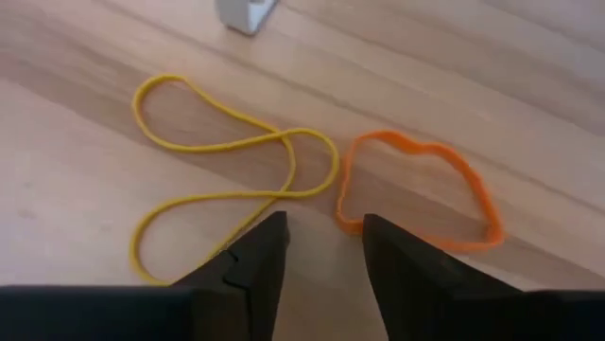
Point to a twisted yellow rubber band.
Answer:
(236,195)

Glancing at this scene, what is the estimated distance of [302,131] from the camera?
12.1cm

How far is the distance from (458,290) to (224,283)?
45mm

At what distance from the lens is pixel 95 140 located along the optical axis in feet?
0.37

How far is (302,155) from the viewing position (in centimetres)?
11.8

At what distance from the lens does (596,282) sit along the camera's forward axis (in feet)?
0.37

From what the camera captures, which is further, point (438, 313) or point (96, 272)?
point (96, 272)

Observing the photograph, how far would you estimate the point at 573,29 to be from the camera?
0.15 metres

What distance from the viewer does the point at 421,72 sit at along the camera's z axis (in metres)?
0.14

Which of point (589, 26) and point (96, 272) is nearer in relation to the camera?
point (96, 272)

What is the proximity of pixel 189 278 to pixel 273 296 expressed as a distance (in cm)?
3.1

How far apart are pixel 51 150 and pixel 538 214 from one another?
0.19m

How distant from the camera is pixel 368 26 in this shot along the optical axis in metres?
0.14

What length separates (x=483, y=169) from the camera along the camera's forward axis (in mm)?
123

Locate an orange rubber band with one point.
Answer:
[416, 189]

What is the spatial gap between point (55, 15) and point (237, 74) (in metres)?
0.08

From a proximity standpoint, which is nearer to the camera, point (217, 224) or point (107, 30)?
point (217, 224)

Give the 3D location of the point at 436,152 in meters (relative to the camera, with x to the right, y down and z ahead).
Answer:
(0.055, -0.008, 0.123)

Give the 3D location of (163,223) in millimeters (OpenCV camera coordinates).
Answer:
(-48, 18, 106)
